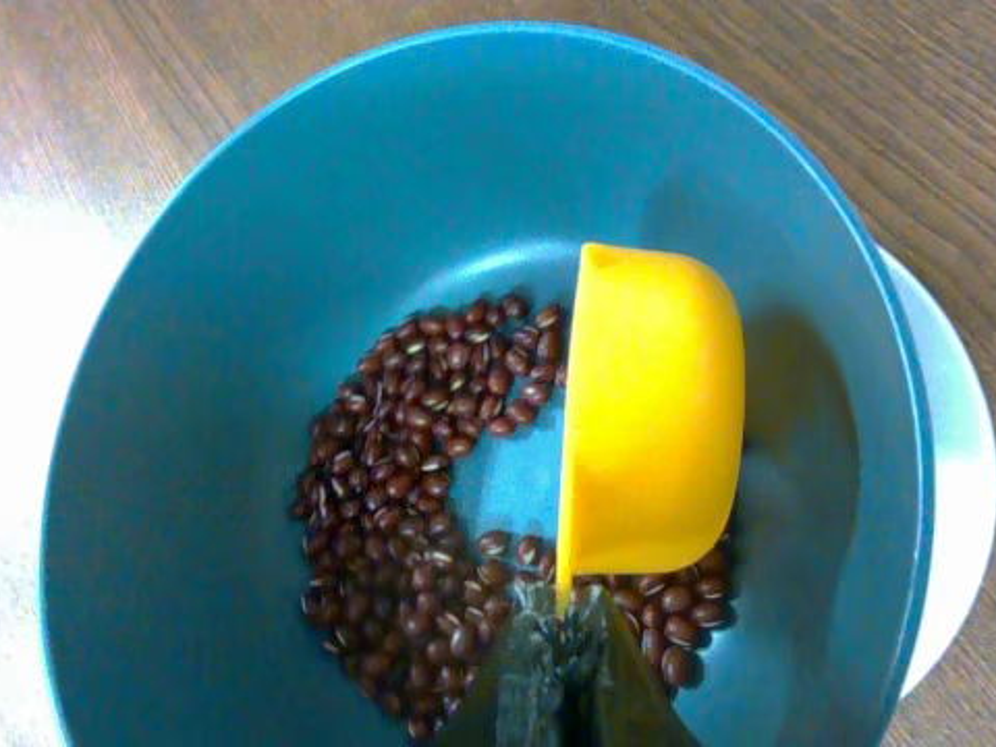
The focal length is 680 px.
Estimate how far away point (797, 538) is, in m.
0.144
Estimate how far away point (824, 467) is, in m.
0.140
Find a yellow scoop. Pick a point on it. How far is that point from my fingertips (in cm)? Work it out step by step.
Where the fingertips would meet: at (573, 619), depth ≈ 9.5 cm
Yellow scoop: at (652, 424), depth ≈ 10.5 cm
Forward = object depth - fingertip depth = 10.5 - 9.5 = 1.0 cm
Right of the fingertips ≈ 1.2 cm
Down from the fingertips ≈ -2.7 cm
Total distance = sqrt(forward^2 + right^2 + down^2) = sqrt(1.0^2 + 1.2^2 + (-2.7)^2) = 3.1 cm
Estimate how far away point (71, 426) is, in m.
0.133
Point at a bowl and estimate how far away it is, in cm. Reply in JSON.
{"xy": [501, 144], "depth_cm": 15.5}
